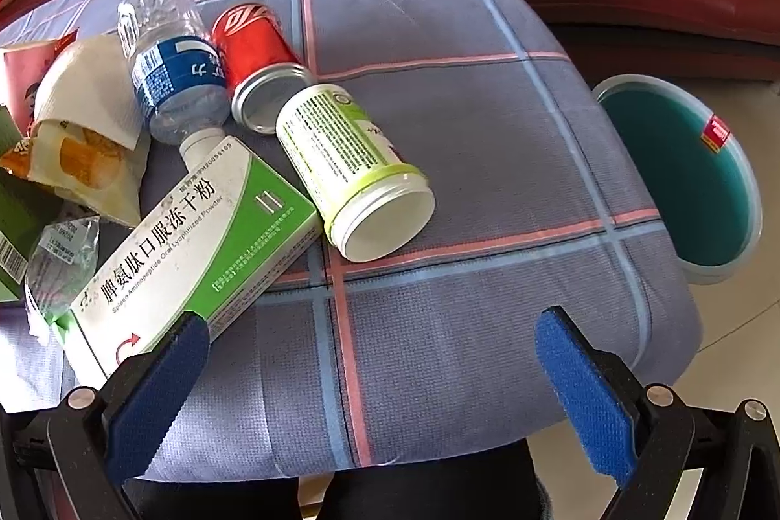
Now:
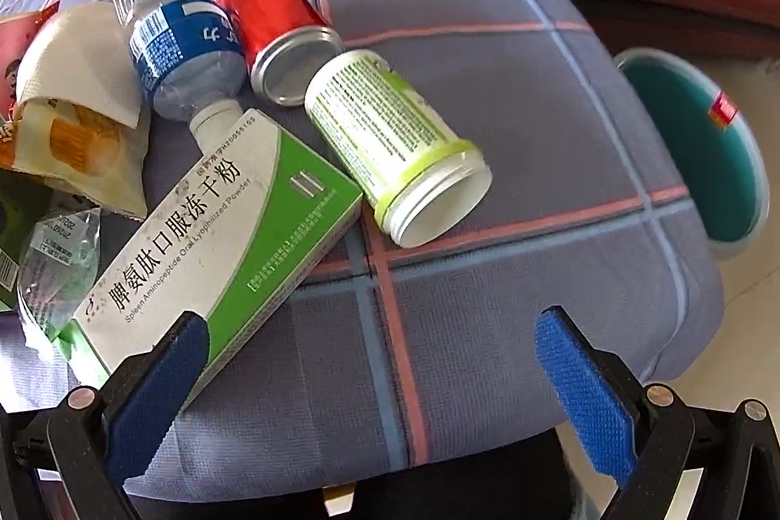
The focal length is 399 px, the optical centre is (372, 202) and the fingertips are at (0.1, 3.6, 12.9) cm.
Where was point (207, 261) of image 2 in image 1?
[181, 264]
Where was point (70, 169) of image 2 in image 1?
[76, 182]
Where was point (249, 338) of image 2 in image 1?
[217, 335]
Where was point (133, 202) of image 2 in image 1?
[129, 213]
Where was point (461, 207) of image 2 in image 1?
[410, 226]
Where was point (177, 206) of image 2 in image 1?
[162, 217]
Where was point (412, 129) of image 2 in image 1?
[356, 154]
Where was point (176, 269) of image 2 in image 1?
[156, 269]
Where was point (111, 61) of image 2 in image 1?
[116, 90]
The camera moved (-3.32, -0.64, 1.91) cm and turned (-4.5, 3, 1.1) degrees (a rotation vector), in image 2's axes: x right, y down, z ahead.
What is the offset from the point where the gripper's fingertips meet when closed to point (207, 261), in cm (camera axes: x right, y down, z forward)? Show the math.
Match in image 1: (181, 264)
Lens distortion: too large to triangulate
Estimated depth ~ 15.8 cm
Right of the camera ~ -7.0 cm
Down from the camera ~ 2.5 cm
Offset = (right, down, depth) - fingertips = (-7.0, 2.5, 15.8) - (0.1, 3.6, 12.9) = (-7.1, -1.1, 2.9) cm
Would the fingertips close on that exact spot? no
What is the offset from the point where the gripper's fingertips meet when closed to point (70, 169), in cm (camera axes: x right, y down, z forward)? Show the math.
Match in image 1: (76, 182)
Lens distortion: too large to triangulate
Estimated depth ~ 16.4 cm
Right of the camera ~ -15.8 cm
Down from the camera ~ -1.7 cm
Offset = (right, down, depth) - fingertips = (-15.8, -1.7, 16.4) - (0.1, 3.6, 12.9) = (-15.9, -5.3, 3.5) cm
Would the fingertips close on that exact spot? no
